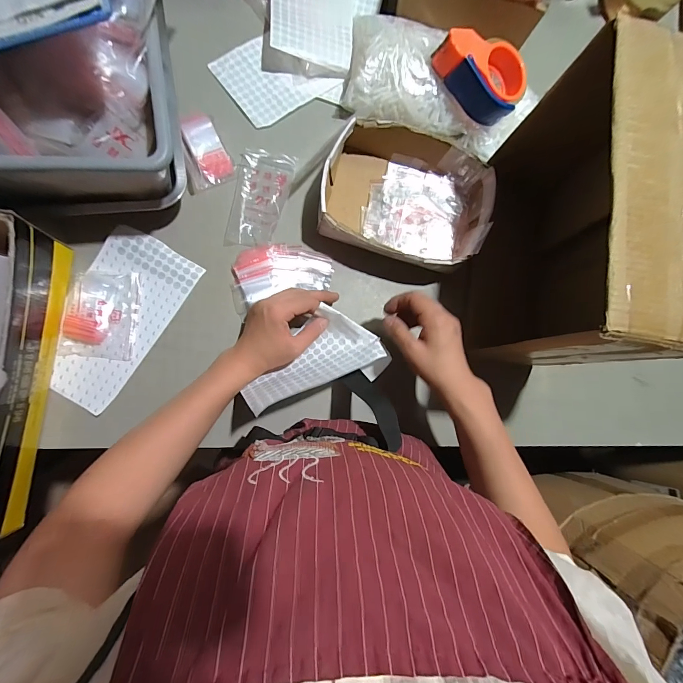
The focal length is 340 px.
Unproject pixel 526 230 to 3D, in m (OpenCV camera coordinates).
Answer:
(0.304, -0.182, 0.561)

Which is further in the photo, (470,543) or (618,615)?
(618,615)

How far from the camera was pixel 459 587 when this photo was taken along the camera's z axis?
0.615 ft

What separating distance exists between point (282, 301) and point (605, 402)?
0.58 metres

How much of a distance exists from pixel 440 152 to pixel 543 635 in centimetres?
54.3

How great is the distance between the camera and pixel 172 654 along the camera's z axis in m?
0.16

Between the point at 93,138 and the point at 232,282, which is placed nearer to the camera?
the point at 93,138

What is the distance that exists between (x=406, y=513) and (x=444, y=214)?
0.45 m

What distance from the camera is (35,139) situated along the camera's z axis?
1.149 ft

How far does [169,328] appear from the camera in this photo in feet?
1.52

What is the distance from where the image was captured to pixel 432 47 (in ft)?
1.66

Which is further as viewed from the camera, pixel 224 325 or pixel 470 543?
pixel 224 325

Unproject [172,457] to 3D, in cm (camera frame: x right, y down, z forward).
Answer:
(-18.0, 12.3, 36.4)

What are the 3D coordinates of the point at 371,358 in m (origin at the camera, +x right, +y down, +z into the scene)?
(0.038, 0.021, 0.423)

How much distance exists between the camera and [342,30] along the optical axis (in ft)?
1.73

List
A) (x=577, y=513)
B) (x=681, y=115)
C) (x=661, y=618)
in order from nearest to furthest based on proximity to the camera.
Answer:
(x=681, y=115) → (x=661, y=618) → (x=577, y=513)

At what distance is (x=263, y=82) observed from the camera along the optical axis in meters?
0.52

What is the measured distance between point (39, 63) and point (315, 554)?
46.8 cm

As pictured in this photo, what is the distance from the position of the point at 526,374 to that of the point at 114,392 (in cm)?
60.1

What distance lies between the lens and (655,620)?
0.44 m

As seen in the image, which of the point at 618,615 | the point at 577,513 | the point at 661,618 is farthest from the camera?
the point at 577,513

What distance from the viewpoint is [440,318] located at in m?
0.39

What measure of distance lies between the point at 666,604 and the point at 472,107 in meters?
0.74
